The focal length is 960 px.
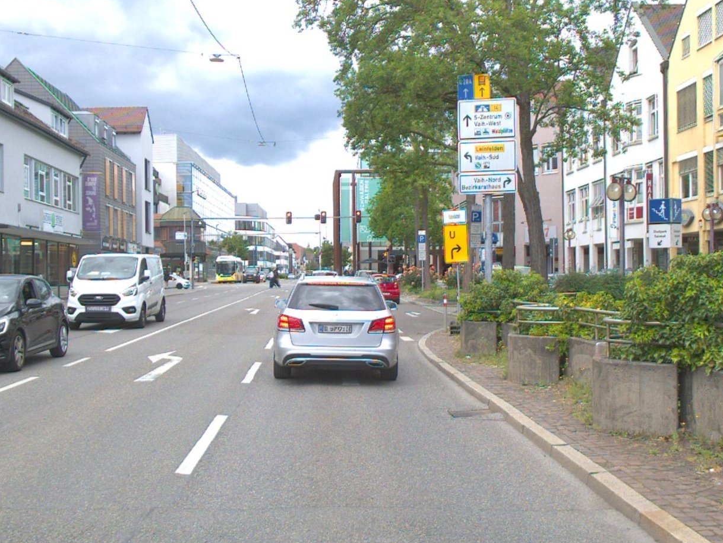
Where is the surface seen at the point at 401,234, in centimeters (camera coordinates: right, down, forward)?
(300, -261, 7164)

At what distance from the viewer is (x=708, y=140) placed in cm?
4502

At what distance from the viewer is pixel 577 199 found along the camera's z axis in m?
66.7

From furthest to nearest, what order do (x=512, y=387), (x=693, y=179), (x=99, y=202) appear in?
(x=99, y=202) → (x=693, y=179) → (x=512, y=387)

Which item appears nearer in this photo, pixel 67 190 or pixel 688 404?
pixel 688 404

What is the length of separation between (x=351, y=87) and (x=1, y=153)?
19.9 meters

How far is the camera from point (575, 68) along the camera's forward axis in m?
29.0

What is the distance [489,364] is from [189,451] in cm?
813

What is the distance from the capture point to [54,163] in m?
48.9

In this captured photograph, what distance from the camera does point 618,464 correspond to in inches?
293

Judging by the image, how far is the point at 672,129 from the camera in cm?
4903

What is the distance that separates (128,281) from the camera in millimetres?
25681

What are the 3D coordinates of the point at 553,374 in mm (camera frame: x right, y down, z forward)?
(2522, 1288, 12611)

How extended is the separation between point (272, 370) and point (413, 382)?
8.21 ft

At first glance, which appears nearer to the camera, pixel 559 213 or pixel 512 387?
pixel 512 387

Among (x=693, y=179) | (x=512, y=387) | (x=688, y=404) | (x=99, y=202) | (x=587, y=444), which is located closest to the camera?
(x=587, y=444)

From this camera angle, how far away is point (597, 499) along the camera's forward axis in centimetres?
656

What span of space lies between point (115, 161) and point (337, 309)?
173 feet

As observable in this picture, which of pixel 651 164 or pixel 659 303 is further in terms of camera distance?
pixel 651 164

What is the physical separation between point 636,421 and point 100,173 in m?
53.8

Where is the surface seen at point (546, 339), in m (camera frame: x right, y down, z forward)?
(2.44, 0.86, 12.69)

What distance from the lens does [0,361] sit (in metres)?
14.4

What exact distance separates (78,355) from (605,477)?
40.7 ft
